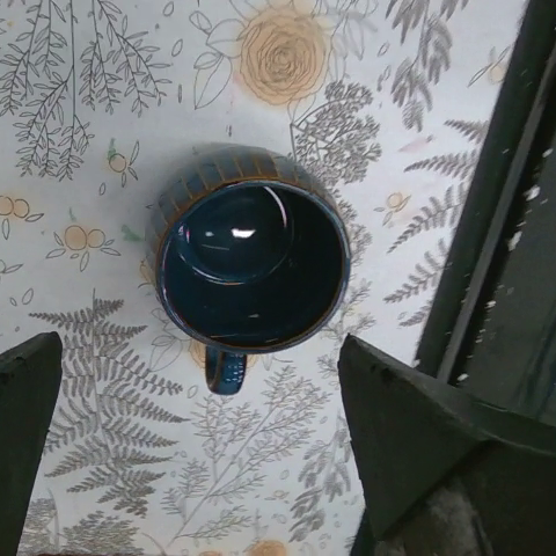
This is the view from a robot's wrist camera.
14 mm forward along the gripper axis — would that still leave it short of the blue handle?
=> Yep.
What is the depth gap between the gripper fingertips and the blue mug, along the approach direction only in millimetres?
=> 92
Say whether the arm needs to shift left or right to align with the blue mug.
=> right
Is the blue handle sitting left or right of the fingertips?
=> right
